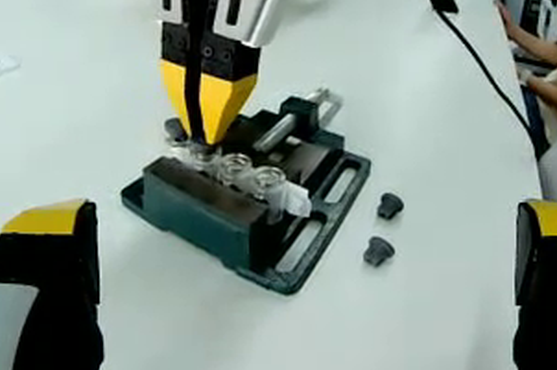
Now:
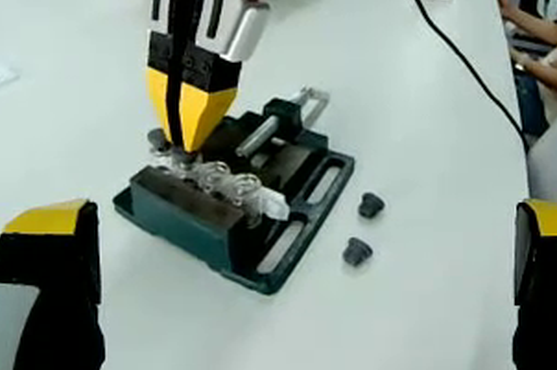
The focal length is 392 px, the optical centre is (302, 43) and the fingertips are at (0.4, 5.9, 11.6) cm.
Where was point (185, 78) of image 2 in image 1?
[204, 68]
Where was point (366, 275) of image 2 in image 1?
[385, 275]
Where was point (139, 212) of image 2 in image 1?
[149, 206]
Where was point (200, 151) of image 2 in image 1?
[220, 144]
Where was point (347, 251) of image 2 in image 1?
[369, 250]
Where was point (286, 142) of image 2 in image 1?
[302, 141]
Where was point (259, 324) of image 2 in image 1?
[273, 322]
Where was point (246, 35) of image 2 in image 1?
[269, 19]
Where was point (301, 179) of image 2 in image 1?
[319, 178]
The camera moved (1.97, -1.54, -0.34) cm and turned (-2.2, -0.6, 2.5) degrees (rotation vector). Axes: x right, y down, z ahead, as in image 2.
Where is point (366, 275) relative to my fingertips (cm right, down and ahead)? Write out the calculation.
Same point in image 1: (385, 275)
Lens distortion: too large to triangulate
Depth by eye ~ 21.9 cm
Right of the camera ~ 4.1 cm
Down from the camera ~ 15.0 cm
From the fingertips = (right, down, depth) - fingertips = (4.1, 15.0, 21.9) - (0.4, 5.9, 11.6) = (3.7, 9.1, 10.3) cm
Would the fingertips close on that exact spot? no
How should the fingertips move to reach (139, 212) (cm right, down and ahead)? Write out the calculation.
Same point in image 1: (149, 206)
Lens distortion: too large to triangulate
Depth by eye ~ 23.1 cm
Right of the camera ~ -11.1 cm
Down from the camera ~ 11.5 cm
From the fingertips = (right, down, depth) - fingertips = (-11.1, 11.5, 23.1) - (0.4, 5.9, 11.6) = (-11.5, 5.6, 11.5) cm
Would the fingertips close on that exact spot? no
